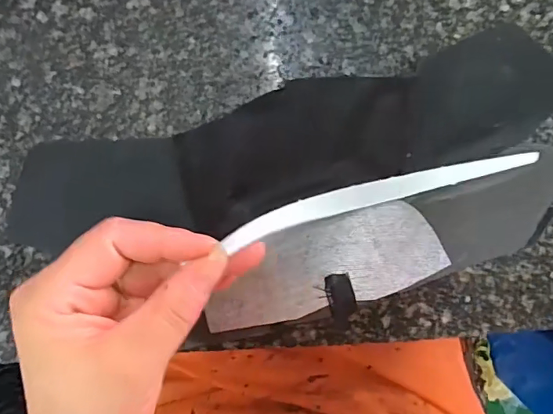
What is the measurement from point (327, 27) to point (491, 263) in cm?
17.7

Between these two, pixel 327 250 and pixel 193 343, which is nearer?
pixel 327 250

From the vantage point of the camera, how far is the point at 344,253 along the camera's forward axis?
0.252 meters

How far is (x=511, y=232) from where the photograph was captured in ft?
0.928

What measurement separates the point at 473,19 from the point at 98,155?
237mm

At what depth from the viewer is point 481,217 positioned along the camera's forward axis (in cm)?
28.1

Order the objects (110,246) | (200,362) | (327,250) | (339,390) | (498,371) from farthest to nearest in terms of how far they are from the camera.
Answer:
(498,371), (200,362), (339,390), (327,250), (110,246)

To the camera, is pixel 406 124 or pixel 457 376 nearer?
pixel 406 124

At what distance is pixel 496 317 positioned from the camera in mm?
292

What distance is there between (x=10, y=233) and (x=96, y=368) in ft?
0.464

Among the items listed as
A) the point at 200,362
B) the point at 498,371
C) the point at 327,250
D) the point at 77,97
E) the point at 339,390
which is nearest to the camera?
the point at 327,250

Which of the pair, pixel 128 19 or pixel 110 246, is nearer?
pixel 110 246

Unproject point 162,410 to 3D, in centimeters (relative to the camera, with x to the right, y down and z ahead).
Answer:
(-9.8, 17.6, 40.1)

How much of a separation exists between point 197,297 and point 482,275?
0.190m

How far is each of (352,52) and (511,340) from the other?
95.1 centimetres

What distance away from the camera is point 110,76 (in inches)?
10.85

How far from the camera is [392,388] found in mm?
382

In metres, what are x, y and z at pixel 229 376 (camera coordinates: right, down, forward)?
(-0.040, 0.146, 0.399)

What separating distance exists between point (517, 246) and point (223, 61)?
211 mm

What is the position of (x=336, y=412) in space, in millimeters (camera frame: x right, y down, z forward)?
(47, 160, 358)

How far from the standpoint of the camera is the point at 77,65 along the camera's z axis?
275 mm

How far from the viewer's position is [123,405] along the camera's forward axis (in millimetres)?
183

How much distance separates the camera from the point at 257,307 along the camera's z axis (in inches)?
10.52
